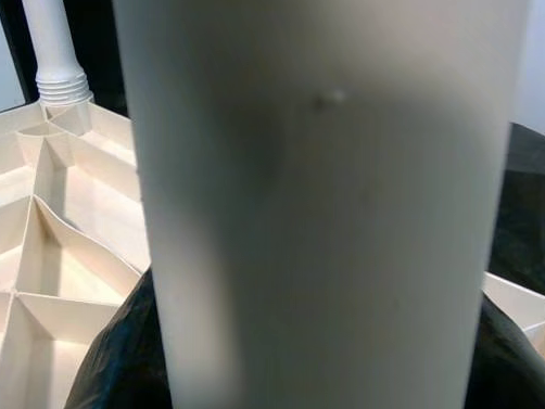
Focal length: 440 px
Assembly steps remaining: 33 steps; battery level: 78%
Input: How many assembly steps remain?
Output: 33 steps
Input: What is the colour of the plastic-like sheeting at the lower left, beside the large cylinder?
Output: The sheeting is black.
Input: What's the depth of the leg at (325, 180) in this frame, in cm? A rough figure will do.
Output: 5
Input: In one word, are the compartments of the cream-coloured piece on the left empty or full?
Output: Empty
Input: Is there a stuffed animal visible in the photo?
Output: No, there is no stuffed animal visible in the photo.
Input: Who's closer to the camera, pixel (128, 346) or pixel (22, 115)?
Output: pixel (128, 346)
